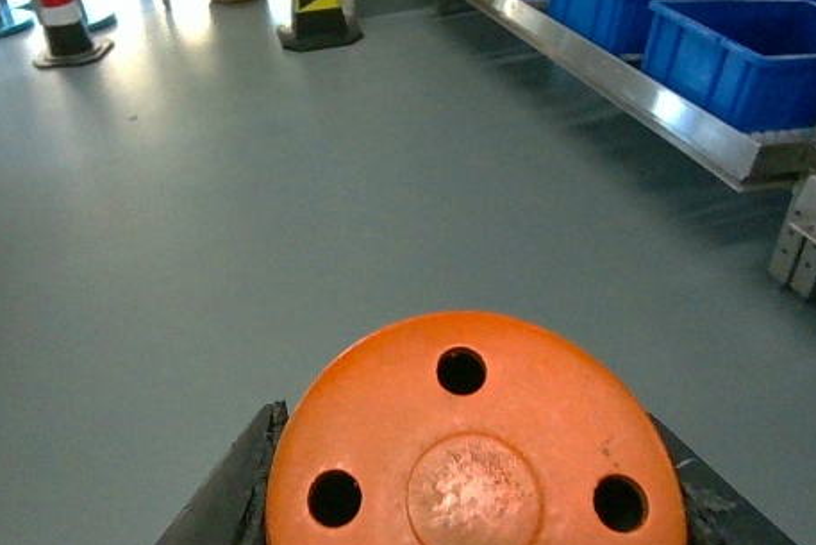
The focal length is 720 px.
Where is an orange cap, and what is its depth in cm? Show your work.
Location: (474, 488)
Endpoints: (270, 476), (674, 476)
Apparent size = 674 - 270 = 404 px
Physical size: about 4.1 cm
Distance from the camera = focal length * physical size / apparent size = 720 * 4.1 / 404 = 7.3 cm
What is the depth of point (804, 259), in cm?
152.6
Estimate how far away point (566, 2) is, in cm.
200.3
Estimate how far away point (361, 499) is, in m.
0.071
